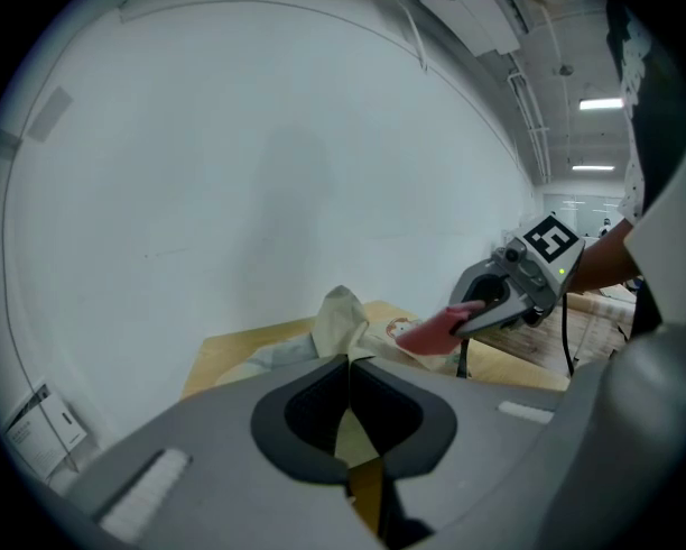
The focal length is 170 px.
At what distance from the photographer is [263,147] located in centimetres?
37.5

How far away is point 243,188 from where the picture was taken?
378mm

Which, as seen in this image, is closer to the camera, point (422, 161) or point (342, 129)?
point (342, 129)

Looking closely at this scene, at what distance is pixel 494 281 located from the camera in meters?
0.171

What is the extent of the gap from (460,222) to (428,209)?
32.3 centimetres

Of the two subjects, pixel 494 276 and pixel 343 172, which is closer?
pixel 494 276

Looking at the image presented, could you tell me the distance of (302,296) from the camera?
1.664ft

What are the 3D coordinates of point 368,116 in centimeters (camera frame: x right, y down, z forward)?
(9.0, -59.3, 48.3)

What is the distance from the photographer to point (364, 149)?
0.506m

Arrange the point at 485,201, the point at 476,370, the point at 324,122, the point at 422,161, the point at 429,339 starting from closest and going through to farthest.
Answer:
the point at 429,339 → the point at 476,370 → the point at 324,122 → the point at 422,161 → the point at 485,201

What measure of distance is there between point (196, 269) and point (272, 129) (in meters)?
0.438

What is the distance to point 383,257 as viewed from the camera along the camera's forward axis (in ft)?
2.032

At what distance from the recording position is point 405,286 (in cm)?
70.0

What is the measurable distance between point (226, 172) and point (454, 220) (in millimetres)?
1030

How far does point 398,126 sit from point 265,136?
54.1 cm

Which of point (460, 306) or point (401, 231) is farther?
point (401, 231)

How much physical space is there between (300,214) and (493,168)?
1.789 meters

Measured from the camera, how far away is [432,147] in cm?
64.9

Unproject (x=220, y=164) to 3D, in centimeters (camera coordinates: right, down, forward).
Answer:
(-32.1, -28.4, 33.5)

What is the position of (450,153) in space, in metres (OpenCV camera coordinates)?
(0.598, -0.684, 0.720)

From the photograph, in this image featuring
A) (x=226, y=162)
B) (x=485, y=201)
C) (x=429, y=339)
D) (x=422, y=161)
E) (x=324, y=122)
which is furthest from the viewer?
(x=485, y=201)

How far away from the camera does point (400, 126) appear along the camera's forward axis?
552 millimetres

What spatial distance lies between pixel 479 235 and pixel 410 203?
783 mm
